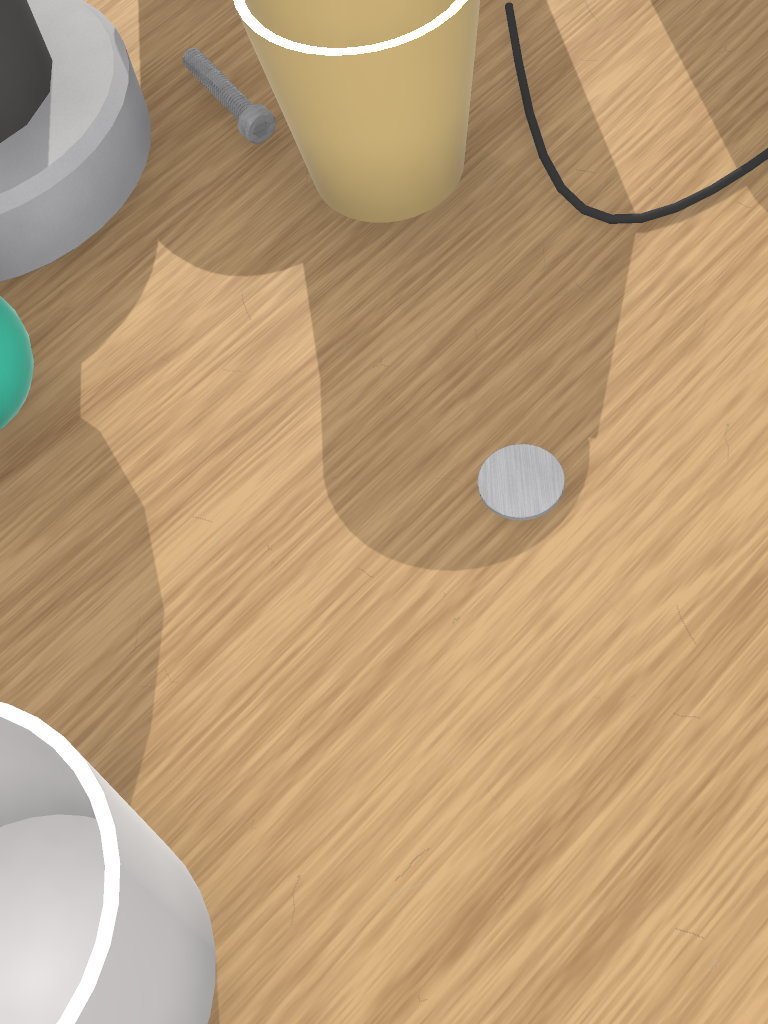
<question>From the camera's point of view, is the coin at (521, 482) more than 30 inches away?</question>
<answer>no</answer>
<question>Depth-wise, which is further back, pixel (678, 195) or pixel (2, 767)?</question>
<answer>pixel (678, 195)</answer>
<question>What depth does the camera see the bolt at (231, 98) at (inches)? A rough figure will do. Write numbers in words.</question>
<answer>eighteen inches</answer>
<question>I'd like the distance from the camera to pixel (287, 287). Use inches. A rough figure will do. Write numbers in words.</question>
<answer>sixteen inches</answer>
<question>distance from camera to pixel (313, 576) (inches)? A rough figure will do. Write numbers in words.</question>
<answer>fourteen inches</answer>
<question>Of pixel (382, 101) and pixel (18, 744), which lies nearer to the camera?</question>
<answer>pixel (18, 744)</answer>
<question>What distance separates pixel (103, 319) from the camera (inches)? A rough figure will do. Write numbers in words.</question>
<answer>sixteen inches</answer>
